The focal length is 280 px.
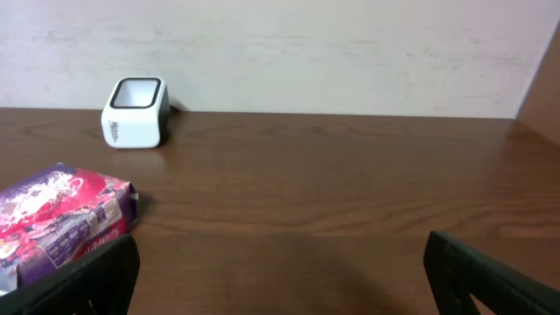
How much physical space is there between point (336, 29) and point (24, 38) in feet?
1.942

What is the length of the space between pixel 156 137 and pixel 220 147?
105mm

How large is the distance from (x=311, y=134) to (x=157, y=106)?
0.274 metres

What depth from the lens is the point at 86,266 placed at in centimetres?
7.2

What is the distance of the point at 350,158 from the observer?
1.535ft

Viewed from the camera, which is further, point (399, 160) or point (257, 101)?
point (257, 101)

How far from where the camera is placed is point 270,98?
609mm

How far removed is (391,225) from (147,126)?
1.261ft

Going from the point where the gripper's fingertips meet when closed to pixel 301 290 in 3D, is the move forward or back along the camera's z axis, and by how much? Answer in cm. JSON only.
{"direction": "forward", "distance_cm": 16.8}

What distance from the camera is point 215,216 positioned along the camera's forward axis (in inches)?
13.49

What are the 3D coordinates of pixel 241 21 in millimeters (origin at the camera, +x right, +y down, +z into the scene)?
(-66, -253, 529)

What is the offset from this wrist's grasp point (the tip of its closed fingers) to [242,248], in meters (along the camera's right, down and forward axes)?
(-0.037, 0.064, 0.207)

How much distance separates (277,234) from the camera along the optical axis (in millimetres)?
321

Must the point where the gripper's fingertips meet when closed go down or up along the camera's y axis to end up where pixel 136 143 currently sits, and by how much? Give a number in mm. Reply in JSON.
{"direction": "up", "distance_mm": 57}

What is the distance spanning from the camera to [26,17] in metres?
0.514

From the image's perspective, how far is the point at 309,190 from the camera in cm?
39.2

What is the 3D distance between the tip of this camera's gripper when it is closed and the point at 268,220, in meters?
0.249

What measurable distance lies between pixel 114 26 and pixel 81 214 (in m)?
0.418

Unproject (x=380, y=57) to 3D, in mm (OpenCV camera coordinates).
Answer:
(208, -201, 573)

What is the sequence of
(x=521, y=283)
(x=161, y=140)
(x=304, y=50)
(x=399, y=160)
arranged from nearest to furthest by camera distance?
1. (x=521, y=283)
2. (x=399, y=160)
3. (x=161, y=140)
4. (x=304, y=50)

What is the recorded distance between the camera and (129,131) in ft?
1.485

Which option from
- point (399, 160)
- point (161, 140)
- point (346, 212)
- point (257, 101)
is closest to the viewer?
point (346, 212)

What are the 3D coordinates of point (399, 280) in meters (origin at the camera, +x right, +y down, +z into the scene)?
(0.119, 0.121, 0.275)

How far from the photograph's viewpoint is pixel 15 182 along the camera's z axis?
1.275ft

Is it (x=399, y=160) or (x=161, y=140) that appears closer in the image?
(x=399, y=160)

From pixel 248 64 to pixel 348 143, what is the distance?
25.5 cm

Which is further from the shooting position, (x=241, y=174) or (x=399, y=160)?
(x=399, y=160)
